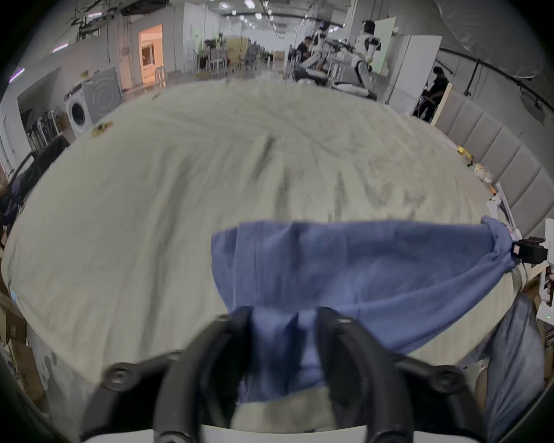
Measured from the camera, the surface at <201, 190> is 201 mm away.
Between the surface at <411, 189> and the surface at <397, 312>, the more distant from the lens is the surface at <411, 189>.
Seen from the camera, the surface at <322, 278> lies at a depth of 152 mm.
From the viewpoint of this photo, the surface at <289, 109> is 407 mm away.
From where the picture was taken, the surface at <321, 115> is about 409 mm away.
